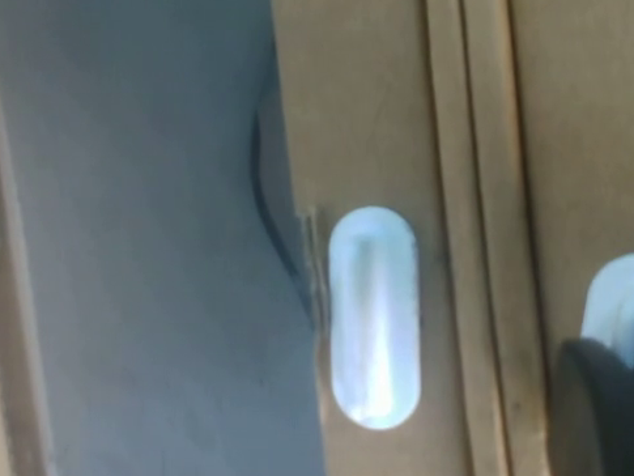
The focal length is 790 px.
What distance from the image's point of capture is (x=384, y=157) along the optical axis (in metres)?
0.136

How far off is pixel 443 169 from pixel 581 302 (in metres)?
0.031

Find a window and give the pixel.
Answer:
[136, 254]

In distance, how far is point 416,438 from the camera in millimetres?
138

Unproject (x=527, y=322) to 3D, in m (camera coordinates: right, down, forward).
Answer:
(0.034, 0.014, 0.128)

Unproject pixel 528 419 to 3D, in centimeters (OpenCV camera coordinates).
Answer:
(3.5, 3.0, 12.9)

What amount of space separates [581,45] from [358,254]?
0.159 feet

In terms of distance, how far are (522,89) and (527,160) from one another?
11 millimetres

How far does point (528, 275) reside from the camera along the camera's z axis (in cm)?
12.8

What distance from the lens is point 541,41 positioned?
12.5 centimetres

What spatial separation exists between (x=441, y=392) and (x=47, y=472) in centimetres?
10.2

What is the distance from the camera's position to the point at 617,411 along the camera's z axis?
2.93 inches

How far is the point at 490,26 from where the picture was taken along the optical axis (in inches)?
5.01

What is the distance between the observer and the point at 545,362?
12.7 cm

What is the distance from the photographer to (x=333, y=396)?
143 millimetres
